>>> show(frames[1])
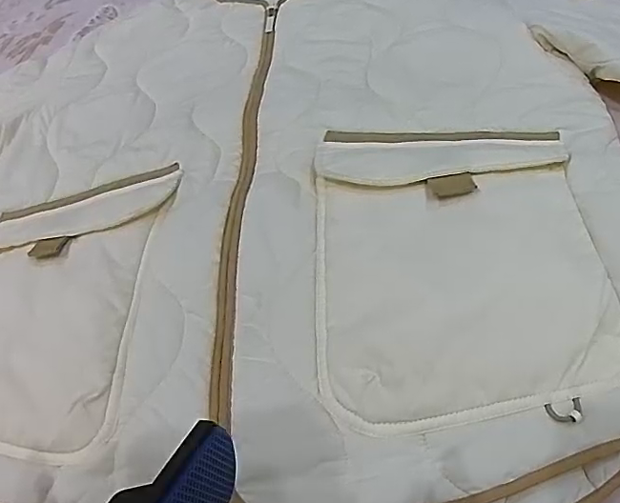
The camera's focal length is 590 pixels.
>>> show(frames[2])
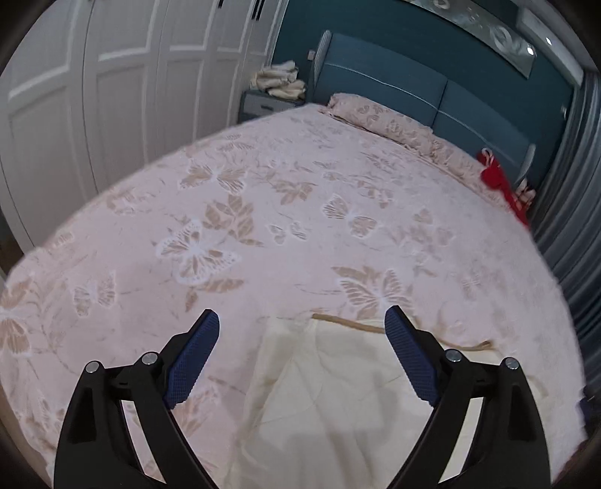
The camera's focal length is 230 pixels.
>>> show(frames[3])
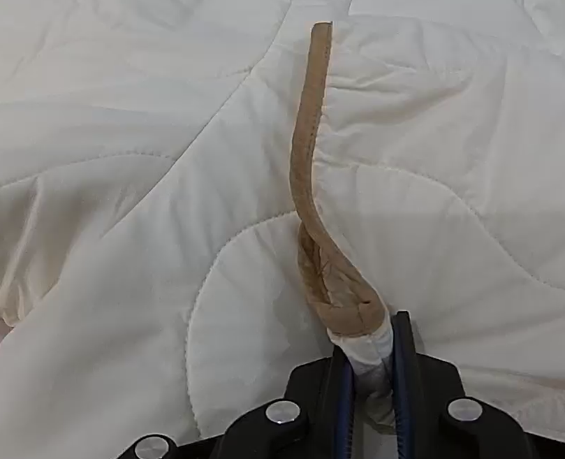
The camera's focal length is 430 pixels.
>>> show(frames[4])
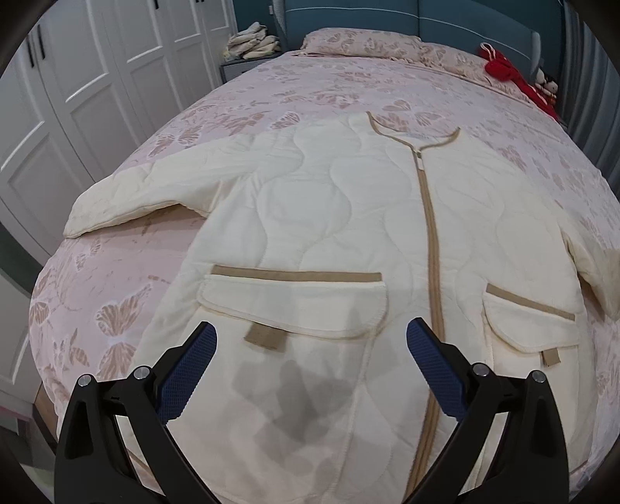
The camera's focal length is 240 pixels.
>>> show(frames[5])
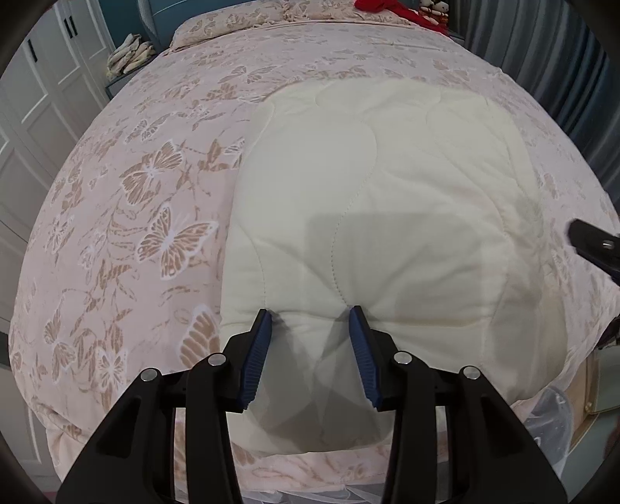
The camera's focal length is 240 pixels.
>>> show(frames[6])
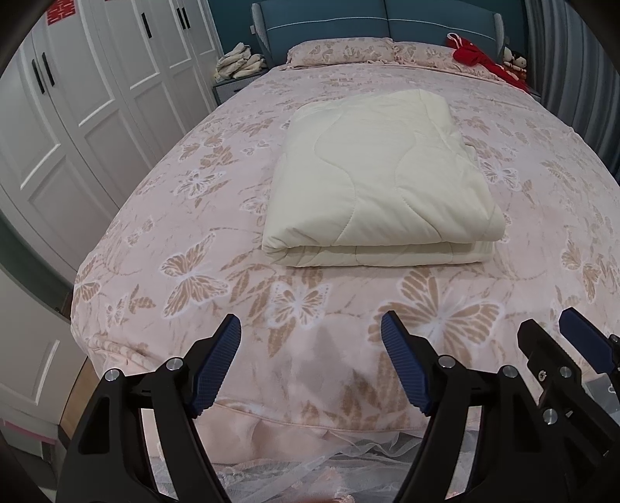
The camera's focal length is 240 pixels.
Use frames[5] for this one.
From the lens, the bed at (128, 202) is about 29.7 cm away.
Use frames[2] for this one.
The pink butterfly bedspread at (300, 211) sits 44.1 cm from the camera.
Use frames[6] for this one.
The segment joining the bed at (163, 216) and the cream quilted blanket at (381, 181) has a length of 40.7 cm.
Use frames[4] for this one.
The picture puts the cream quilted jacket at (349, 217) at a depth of 25.3 cm.
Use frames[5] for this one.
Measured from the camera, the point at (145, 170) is 32.6 cm away.
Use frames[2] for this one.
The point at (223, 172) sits 46.6 cm from the camera.
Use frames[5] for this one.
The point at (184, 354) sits 19.3 cm from the camera.
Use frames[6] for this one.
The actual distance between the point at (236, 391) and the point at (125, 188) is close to 127.5 cm.
